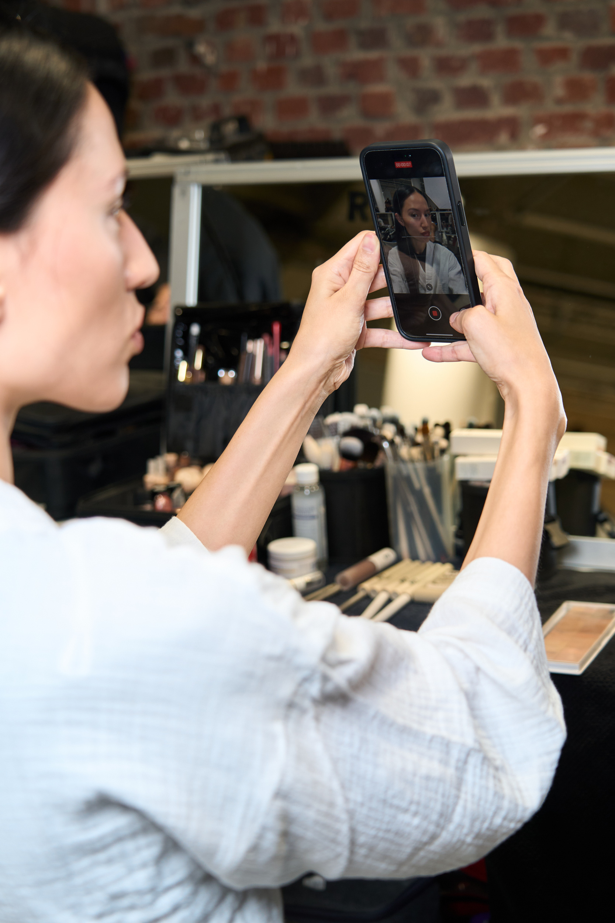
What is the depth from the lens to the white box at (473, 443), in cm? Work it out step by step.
Opposite edges: (450, 441), (500, 443)
Physical size parallel to the image plane ≈ 6.7 cm
Size in pixels = √((500 - 450)² + (443 - 441)²) = 50 px
Focal length ≈ 780 px
Distance from the camera = focal length × physical size / size in pixels = 780 × 6.7 / 50 = 104.5 cm
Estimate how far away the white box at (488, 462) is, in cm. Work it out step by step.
Opposite edges: (455, 471), (569, 465)
Physical size parallel to the image plane ≈ 14.6 cm
Size in pixels = √((569 - 455)² + (471 - 465)²) = 114 px
Distance from the camera = focal length × physical size / size in pixels = 780 × 14.6 / 114 = 99.9 cm
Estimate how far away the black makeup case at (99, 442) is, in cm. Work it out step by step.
Opposite edges: (11, 445), (159, 445)
Physical size parallel to the image plane ≈ 25.2 cm
Size in pixels = 159 - 11 = 148 px
Distance from the camera = focal length × physical size / size in pixels = 780 × 25.2 / 148 = 132.8 cm
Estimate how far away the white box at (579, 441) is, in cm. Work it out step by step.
Opposite edges: (559, 441), (607, 442)
Physical size parallel to the image plane ≈ 6.5 cm
Size in pixels = √((607 - 559)² + (442 - 441)²) = 48 px
Distance from the camera = focal length × physical size / size in pixels = 780 × 6.5 / 48 = 105.6 cm
